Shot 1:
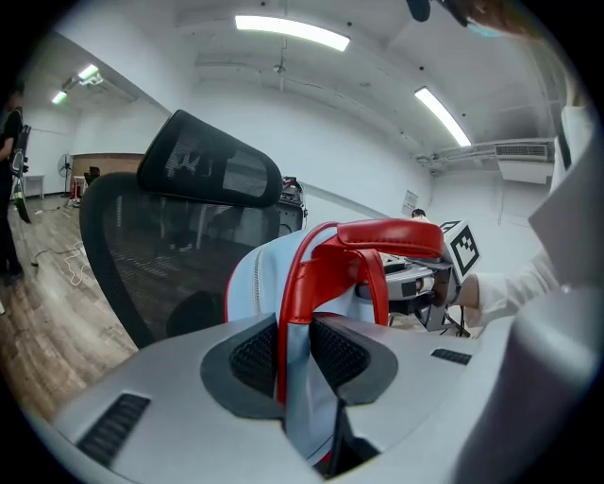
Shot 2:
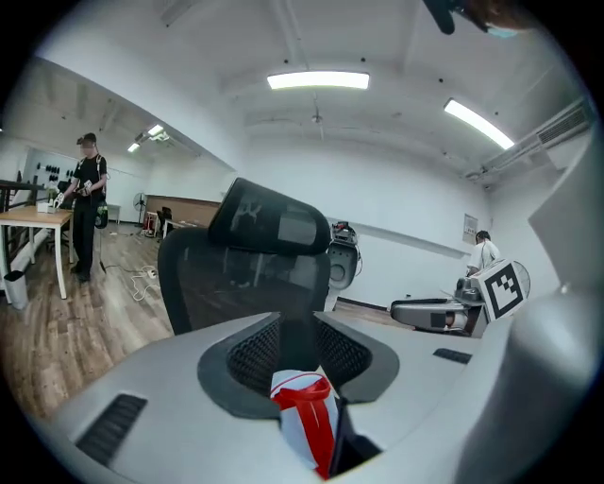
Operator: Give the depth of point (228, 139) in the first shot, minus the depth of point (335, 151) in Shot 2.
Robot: -221.7 cm
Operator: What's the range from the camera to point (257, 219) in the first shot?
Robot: 43.4 cm
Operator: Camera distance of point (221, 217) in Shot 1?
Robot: 32.2 cm
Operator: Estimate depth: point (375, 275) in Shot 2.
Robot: 240.1 cm
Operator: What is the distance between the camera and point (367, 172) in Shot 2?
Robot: 237.5 cm
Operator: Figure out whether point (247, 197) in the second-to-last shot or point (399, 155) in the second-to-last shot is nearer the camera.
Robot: point (247, 197) in the second-to-last shot
